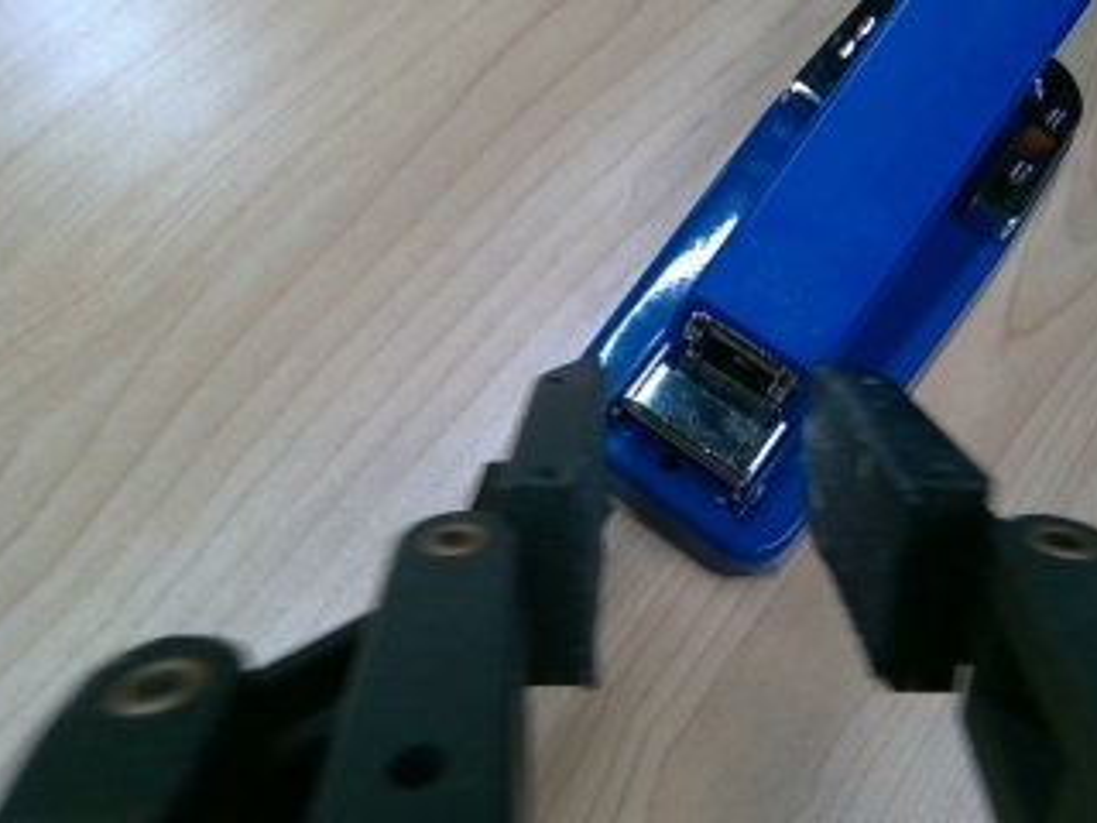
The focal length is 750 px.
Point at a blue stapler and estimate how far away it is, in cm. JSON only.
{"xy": [827, 258], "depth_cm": 10.9}
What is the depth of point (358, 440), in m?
0.13
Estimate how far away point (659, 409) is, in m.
0.12
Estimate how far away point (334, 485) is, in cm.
13.1
